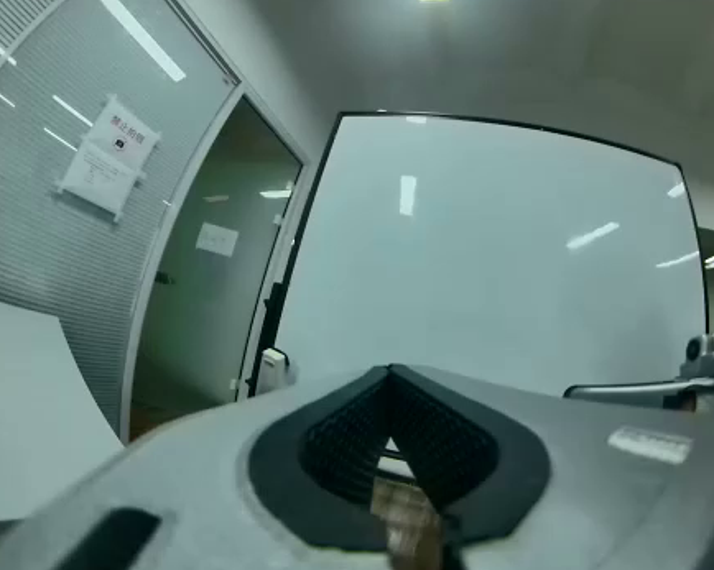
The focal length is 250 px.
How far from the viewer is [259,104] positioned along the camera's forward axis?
1.418m

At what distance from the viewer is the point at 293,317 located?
0.591m

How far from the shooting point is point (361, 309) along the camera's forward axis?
554mm

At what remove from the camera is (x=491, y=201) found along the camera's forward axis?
51.7 cm

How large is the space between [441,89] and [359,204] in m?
2.058

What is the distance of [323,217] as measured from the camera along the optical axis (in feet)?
2.023

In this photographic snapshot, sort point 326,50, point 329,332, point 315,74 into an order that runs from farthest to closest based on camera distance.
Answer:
1. point 315,74
2. point 326,50
3. point 329,332

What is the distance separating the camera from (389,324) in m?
0.534

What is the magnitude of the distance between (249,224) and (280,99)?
101.0cm

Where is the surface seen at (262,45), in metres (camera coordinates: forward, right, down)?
(1.234, -0.719, -1.665)

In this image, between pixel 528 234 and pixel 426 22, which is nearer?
pixel 528 234

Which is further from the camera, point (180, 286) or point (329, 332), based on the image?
point (180, 286)

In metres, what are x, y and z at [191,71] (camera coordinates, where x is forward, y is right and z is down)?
(0.938, -0.949, -1.132)

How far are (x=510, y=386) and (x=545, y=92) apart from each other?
2.481 m

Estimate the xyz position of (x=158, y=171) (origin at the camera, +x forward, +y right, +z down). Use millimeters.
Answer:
(1013, -1028, -542)

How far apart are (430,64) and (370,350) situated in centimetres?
231.1

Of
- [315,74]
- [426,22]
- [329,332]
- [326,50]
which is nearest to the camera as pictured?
[329,332]

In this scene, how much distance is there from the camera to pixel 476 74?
1.507 metres

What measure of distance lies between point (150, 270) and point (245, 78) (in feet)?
4.366

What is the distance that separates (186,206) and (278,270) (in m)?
0.915

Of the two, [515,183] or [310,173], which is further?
[310,173]

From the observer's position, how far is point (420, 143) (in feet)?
1.925

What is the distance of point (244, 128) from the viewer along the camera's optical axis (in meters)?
1.460
